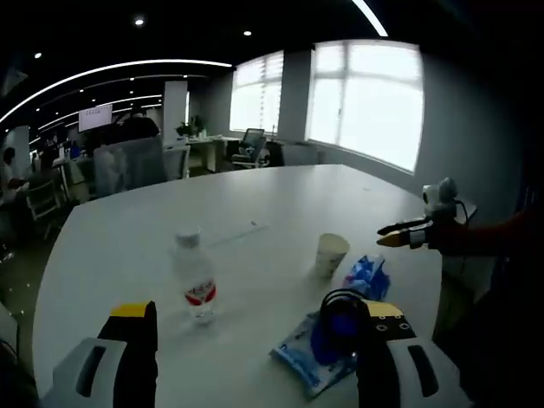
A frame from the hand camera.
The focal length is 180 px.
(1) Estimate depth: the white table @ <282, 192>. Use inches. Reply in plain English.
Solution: It's 30.9 inches away.
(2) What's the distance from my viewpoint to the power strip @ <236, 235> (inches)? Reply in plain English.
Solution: Maybe 19.7 inches.
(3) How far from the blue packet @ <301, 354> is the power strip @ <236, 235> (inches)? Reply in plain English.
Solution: It comes to 14.0 inches.
